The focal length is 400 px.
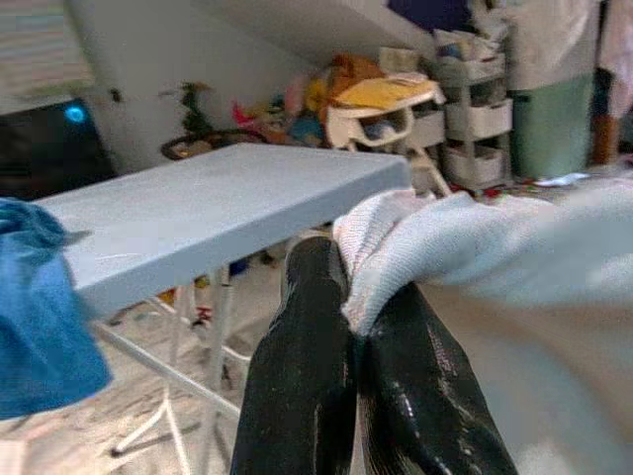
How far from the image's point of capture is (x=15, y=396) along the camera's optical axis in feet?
1.232

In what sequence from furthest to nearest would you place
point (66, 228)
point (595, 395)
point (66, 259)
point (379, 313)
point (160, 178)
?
point (160, 178), point (66, 228), point (66, 259), point (595, 395), point (379, 313)

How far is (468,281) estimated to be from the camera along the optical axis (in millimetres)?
74

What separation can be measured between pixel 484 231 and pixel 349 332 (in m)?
0.031

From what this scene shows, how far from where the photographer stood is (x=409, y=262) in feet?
0.225

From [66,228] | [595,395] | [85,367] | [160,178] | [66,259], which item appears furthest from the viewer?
[160,178]

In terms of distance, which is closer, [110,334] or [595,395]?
[595,395]

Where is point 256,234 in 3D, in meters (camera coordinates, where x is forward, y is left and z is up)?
(0.545, 0.087, 0.005)

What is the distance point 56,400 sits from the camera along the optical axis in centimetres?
41.7

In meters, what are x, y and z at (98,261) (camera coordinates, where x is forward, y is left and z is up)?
(0.505, 0.281, -0.031)

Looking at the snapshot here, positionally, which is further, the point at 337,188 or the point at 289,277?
the point at 337,188

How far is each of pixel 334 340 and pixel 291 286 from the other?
0.015 metres

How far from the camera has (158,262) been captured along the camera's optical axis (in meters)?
0.487

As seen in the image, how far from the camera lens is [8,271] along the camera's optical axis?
445 millimetres

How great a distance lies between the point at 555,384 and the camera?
0.104 meters

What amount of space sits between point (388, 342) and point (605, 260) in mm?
50

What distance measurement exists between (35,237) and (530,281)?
66.1 centimetres

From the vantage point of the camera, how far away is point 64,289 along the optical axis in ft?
1.419

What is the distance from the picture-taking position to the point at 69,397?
1.385ft

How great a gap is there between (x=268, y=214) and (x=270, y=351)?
0.493 m

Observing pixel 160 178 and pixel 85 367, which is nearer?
pixel 85 367

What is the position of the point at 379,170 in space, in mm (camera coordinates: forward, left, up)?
(626, -92, 104)

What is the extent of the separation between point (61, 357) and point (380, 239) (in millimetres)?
438
